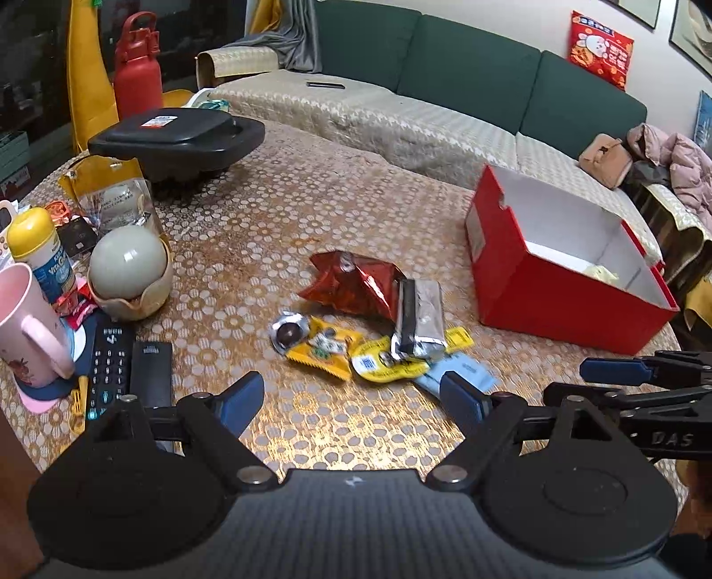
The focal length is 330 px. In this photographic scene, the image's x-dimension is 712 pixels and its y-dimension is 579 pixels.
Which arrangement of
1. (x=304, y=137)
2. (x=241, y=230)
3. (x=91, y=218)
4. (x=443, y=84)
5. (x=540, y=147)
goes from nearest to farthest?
(x=91, y=218) < (x=241, y=230) < (x=304, y=137) < (x=540, y=147) < (x=443, y=84)

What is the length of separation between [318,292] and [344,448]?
5.56 inches

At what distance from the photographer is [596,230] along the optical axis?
443mm

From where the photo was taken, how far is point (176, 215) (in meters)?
0.41

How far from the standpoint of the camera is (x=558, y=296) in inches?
11.80

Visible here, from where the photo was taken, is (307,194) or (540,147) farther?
(540,147)

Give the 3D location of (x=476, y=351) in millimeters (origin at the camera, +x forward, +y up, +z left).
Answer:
(328, -57, -129)

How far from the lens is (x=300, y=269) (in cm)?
37.2

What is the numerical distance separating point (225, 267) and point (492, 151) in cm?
96.4

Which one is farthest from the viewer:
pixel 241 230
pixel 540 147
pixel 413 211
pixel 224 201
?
pixel 540 147

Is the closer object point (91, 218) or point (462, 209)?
point (91, 218)

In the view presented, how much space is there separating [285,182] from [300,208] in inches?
3.22

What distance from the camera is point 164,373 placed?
0.24m

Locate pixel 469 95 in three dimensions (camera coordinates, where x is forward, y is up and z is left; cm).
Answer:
(131.0, 96.2, -55.7)

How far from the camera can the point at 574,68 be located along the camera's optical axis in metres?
1.03

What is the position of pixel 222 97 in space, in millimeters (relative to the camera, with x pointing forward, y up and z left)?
(1169, 855, 560)

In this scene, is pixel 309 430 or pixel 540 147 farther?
pixel 540 147

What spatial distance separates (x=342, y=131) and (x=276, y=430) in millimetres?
1091

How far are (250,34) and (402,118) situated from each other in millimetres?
1008

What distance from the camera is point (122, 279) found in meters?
0.24

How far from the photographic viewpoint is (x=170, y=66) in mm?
1299

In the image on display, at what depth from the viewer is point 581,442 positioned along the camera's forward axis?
0.200ft

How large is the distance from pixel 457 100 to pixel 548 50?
61.3cm
